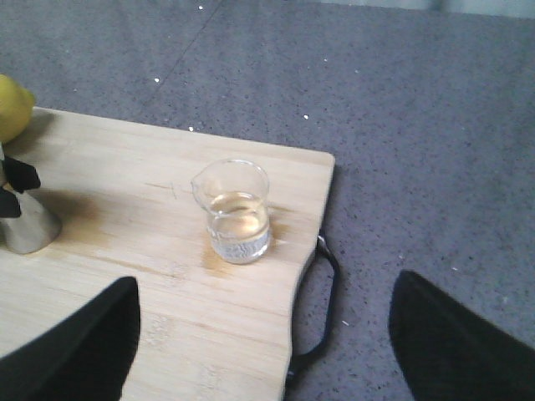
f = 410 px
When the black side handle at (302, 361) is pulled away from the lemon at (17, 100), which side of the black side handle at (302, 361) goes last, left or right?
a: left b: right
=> a
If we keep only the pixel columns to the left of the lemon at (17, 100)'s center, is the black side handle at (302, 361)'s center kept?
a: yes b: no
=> b
